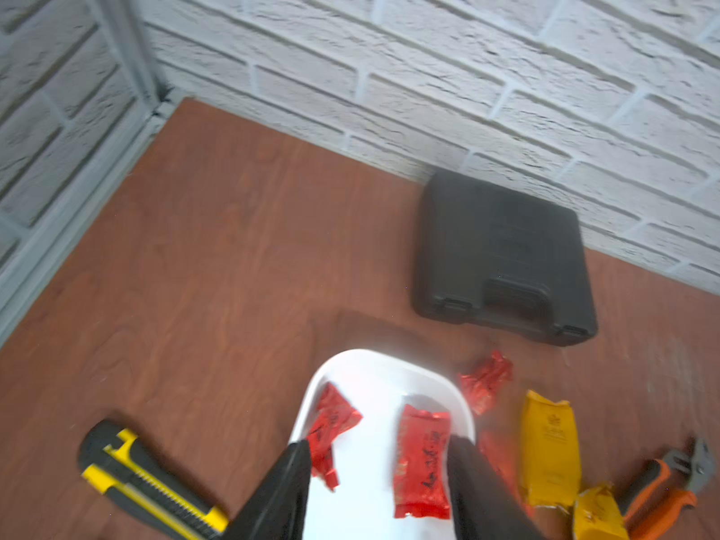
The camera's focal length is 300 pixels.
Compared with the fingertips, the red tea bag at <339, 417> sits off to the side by 44 mm left.
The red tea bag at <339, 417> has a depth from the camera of 305 mm.
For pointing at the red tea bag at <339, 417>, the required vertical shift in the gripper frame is down.
